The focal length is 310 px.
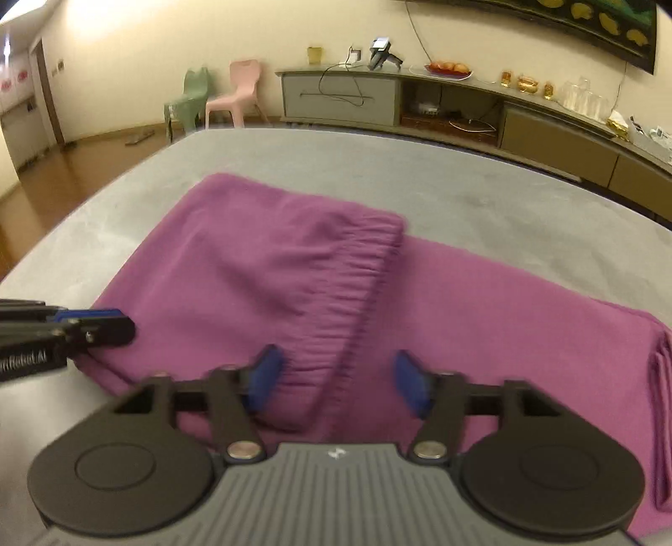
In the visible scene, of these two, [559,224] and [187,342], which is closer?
[187,342]

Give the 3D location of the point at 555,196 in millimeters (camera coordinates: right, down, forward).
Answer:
(295, -128, 342)

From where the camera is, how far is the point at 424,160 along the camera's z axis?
394mm

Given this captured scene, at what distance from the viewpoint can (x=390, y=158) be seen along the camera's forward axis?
0.397 m

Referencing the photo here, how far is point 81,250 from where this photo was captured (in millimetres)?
297

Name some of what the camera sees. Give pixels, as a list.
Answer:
- purple garment [294,269]

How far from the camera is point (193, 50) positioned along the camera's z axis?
1.623 metres

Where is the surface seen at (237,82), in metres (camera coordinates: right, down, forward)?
(-0.699, -1.410, 1.715)

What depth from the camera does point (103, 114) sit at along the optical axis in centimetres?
234.9

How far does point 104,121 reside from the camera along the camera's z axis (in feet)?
7.951

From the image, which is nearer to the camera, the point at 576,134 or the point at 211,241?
the point at 211,241

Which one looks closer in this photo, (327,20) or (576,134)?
(576,134)

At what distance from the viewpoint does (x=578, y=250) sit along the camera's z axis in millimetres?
273

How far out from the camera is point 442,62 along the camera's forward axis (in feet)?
3.997

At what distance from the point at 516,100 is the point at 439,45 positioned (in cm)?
53.5

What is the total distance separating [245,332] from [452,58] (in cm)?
173.3

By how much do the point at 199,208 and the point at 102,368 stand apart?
14.1 cm

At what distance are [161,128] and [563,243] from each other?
9.948 ft
